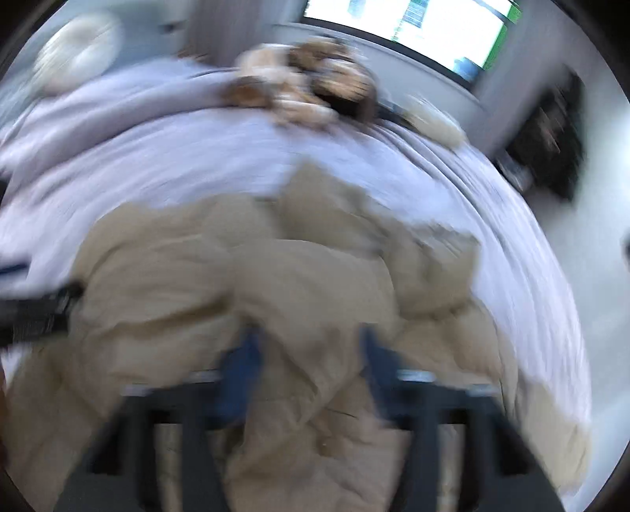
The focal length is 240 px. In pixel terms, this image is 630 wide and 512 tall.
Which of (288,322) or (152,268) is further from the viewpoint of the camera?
(152,268)

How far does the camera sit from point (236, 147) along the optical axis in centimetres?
36.3

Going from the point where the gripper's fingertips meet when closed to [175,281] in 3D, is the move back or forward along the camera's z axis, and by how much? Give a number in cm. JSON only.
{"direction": "forward", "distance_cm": 3.1}

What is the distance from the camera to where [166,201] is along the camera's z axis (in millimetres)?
266

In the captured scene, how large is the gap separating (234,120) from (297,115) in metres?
0.138

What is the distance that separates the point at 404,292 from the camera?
0.196 meters

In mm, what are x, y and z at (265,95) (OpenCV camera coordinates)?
(-103, -404, 464)

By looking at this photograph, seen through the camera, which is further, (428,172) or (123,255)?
(428,172)

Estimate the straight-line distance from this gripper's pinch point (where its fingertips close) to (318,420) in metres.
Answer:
0.061

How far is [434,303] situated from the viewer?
0.200 metres

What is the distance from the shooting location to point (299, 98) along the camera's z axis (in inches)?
17.77

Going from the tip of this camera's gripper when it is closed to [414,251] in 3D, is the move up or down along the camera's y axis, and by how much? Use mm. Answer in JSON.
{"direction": "up", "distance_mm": 51}

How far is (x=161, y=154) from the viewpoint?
32.0cm

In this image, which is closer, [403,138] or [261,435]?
[261,435]

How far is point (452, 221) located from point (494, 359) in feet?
0.982

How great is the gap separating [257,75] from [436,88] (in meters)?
1.450

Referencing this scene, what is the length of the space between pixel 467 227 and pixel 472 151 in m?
0.641

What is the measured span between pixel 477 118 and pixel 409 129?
1.148 meters

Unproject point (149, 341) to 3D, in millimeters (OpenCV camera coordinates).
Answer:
(-106, 49, 132)

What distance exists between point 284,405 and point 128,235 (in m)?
0.194

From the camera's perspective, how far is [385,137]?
530mm

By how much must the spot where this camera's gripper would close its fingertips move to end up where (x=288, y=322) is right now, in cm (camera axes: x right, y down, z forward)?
(-1.1, -0.9, -1.0)

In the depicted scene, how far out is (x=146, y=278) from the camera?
0.156 m

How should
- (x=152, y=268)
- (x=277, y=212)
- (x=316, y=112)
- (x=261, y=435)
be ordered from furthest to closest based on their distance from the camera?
(x=316, y=112) > (x=277, y=212) > (x=152, y=268) > (x=261, y=435)

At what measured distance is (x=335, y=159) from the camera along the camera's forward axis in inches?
16.03

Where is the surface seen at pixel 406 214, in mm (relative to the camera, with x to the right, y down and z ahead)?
(158, -87, 368)

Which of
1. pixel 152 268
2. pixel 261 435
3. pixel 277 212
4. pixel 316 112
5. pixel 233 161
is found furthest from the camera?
pixel 316 112
